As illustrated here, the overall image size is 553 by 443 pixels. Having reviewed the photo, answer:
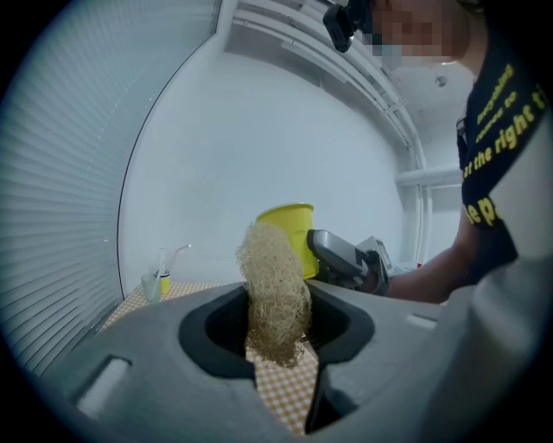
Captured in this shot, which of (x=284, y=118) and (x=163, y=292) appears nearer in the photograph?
(x=163, y=292)

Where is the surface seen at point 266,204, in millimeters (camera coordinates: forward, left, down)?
(809, 56, -94)

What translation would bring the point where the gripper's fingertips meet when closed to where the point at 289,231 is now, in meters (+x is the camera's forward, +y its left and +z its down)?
(0.023, -0.006, -0.041)

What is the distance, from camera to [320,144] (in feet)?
3.265

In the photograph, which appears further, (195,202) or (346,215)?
(346,215)

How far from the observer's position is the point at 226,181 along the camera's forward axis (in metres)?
0.718

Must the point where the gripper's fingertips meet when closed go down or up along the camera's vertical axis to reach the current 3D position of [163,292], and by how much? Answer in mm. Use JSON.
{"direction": "down", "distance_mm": 266}

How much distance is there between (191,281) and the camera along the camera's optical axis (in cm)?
62.6

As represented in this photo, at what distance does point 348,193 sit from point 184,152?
1.313m

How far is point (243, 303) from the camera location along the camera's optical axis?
0.087 metres

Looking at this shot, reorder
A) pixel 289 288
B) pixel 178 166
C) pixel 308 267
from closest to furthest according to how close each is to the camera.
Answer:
pixel 289 288, pixel 308 267, pixel 178 166

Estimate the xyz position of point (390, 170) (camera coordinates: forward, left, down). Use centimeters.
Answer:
(158.1, -182.3, -78.3)

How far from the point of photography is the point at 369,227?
4.080ft

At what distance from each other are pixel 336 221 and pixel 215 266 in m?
0.963

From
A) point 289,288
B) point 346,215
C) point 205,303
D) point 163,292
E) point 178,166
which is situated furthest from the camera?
point 346,215

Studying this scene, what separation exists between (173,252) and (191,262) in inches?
4.62

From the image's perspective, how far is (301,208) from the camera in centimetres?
14.2

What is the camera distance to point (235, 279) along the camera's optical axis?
733 millimetres

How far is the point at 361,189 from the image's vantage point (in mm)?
1199

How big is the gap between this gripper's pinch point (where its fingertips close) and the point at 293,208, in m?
0.072

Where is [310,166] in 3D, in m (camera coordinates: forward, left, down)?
(0.943, -0.271, -0.409)

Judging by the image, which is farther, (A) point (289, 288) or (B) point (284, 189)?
(B) point (284, 189)

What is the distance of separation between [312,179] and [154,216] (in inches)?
41.46

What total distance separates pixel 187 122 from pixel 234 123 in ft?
1.009

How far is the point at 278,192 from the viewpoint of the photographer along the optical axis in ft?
2.755

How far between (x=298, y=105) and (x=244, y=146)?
700 millimetres

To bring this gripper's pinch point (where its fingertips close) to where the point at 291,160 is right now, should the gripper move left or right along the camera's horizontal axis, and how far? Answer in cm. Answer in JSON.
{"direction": "right", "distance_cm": 10.8}
